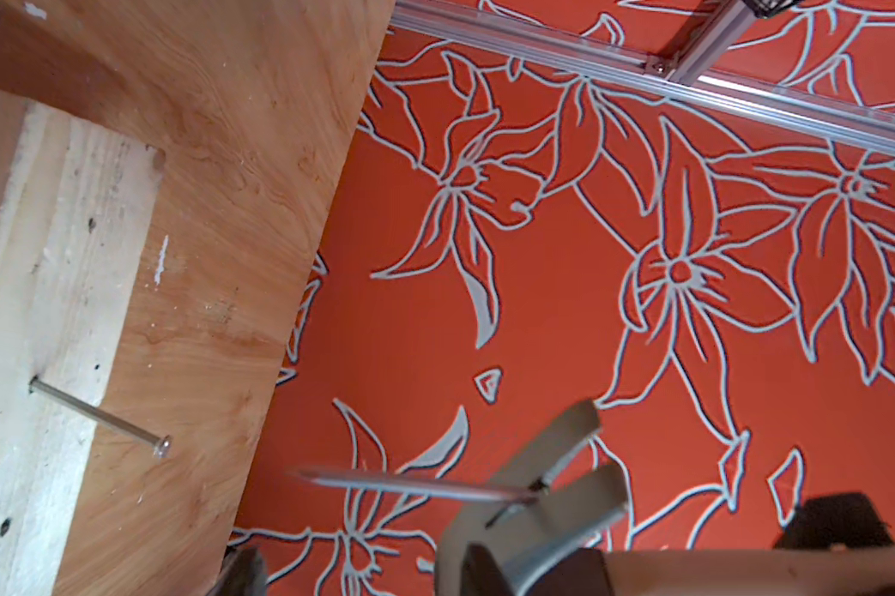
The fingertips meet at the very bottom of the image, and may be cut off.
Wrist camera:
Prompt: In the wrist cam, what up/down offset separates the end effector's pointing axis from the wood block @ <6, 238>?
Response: up by 1.9 cm

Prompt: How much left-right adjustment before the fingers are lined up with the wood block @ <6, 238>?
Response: left by 9.8 cm

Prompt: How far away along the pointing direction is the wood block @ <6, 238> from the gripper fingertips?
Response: about 8.1 cm

